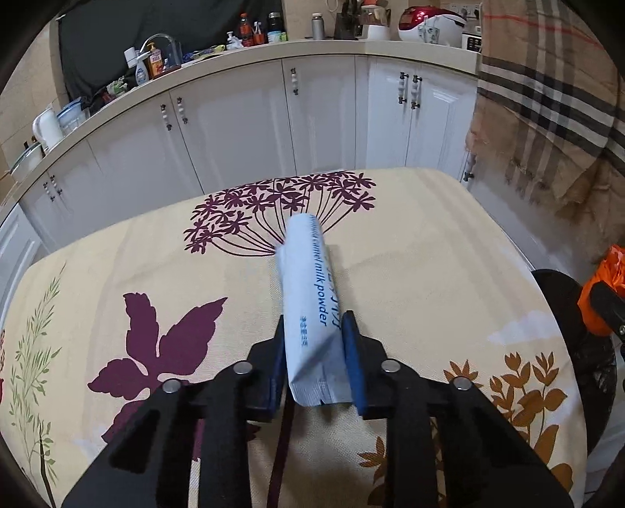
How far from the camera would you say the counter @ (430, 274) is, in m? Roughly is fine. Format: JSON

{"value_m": 0.14}

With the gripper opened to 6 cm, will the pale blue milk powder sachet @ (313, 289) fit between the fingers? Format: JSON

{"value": true}

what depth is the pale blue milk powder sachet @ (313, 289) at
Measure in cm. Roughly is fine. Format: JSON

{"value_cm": 11}

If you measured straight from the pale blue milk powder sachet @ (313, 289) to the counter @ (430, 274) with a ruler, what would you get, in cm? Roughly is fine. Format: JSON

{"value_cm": 8}

